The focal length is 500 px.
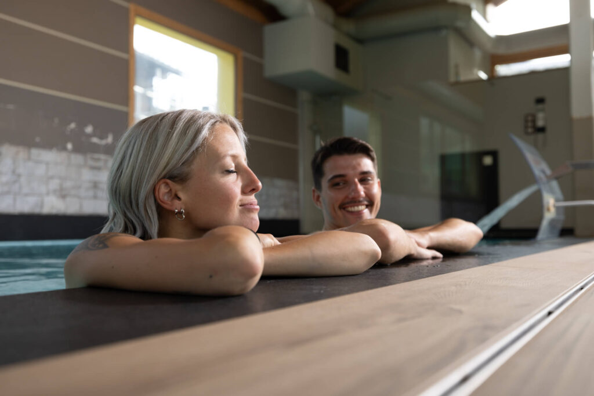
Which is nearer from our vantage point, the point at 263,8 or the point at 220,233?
the point at 220,233

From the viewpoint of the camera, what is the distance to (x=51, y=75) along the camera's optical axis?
19.2 ft

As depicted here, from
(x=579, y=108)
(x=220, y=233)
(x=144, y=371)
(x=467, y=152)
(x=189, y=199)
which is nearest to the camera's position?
(x=144, y=371)

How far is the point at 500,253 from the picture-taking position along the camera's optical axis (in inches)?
101

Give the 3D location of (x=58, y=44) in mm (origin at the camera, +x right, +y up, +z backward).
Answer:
(-2852, 1834, -5945)

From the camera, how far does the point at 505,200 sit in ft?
27.3

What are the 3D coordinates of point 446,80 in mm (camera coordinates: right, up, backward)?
(2712, 2130, -8977)

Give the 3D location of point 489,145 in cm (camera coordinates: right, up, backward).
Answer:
(332, 91, -855)

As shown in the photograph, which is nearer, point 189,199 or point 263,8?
point 189,199

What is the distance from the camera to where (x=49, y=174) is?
5.80 metres

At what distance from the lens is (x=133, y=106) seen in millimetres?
6836

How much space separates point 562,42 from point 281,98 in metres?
4.88

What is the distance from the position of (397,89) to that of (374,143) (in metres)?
1.11

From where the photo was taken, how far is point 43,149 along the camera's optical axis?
18.8ft

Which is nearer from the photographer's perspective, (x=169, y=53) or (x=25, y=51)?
(x=25, y=51)

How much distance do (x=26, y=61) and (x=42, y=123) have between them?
0.70 meters

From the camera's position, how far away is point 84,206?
6168 millimetres

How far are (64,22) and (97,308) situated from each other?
608cm

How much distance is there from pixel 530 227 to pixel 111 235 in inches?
315

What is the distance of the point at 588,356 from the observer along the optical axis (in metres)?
0.65

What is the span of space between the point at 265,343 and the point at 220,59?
826 cm

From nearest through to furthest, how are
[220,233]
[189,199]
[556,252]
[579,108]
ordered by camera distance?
[220,233], [189,199], [556,252], [579,108]

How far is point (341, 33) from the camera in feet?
30.6
